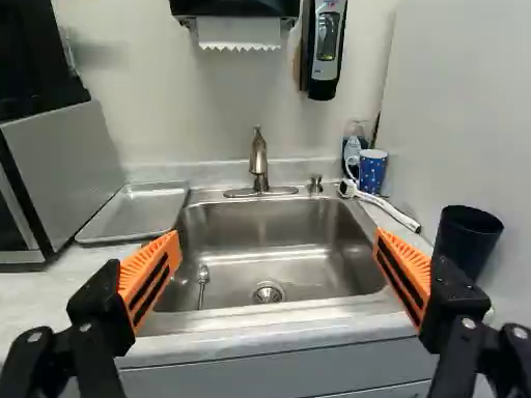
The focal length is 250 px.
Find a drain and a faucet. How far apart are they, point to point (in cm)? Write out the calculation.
Drain: at (269, 292), depth ≈ 75.1 cm
Faucet: at (261, 189), depth ≈ 84.8 cm
Offset in the image plane ≈ 31.1 cm
Depth offset = 84.8 - 75.1 = 9.7 cm
Distance = √(offset in the image plane² + depth offset²) = √(31.1² + 9.7²) = 32.6 cm
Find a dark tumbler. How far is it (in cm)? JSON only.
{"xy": [469, 231], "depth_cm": 39.0}
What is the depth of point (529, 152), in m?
0.38
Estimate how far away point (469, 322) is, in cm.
10.4
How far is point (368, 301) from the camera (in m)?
0.47
